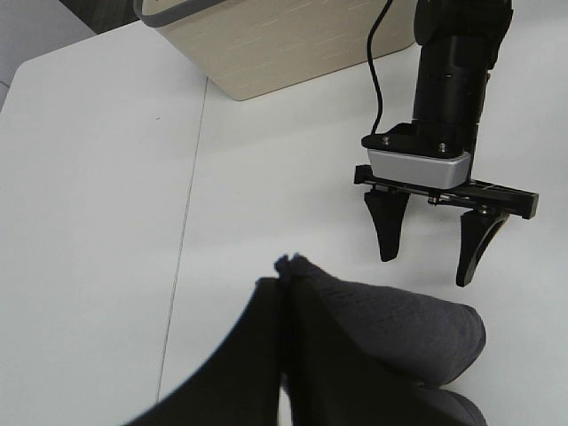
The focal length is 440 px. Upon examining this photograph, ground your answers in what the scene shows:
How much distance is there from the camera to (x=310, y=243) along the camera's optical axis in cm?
56.3

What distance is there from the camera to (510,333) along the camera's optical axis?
0.432m

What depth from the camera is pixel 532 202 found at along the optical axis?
0.346 metres

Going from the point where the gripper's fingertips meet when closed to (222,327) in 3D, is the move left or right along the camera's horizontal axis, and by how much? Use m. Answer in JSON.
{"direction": "left", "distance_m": 0.078}

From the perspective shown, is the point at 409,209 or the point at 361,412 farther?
the point at 409,209

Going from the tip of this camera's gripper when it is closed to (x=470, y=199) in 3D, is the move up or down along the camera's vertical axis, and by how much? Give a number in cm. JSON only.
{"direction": "up", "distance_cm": 2.7}

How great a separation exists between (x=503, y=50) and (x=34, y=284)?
2.633 feet

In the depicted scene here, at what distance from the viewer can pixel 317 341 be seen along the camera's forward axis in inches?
3.31

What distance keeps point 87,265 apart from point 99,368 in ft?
0.557

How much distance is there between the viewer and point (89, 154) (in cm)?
83.5

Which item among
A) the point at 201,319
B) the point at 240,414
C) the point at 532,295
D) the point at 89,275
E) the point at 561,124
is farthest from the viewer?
the point at 89,275

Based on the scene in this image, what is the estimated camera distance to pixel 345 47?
0.605 m

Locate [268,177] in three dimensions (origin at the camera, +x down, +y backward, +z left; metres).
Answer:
(-0.023, -0.633, 0.020)

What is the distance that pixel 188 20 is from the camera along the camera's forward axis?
0.543 m

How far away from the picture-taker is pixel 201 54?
23.73 inches

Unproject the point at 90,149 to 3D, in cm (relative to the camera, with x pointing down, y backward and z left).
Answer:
(-8.4, -83.9, 36.4)

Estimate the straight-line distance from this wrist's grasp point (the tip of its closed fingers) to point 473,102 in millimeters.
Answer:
300

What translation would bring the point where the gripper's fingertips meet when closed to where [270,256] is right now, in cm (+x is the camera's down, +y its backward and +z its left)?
(5.1, -46.1, 1.6)

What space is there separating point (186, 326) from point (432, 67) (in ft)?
1.467

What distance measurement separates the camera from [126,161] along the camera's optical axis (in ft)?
2.561

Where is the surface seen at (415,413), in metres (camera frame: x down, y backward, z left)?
(0.030, -0.061, -0.018)

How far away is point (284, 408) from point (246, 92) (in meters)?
0.449

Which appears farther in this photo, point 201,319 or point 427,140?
point 201,319

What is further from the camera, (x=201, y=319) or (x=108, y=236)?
(x=108, y=236)

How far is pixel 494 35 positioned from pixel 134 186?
59.0 cm

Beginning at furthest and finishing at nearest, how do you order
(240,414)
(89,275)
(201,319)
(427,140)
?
(89,275)
(201,319)
(427,140)
(240,414)

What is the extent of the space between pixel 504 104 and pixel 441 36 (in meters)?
0.227
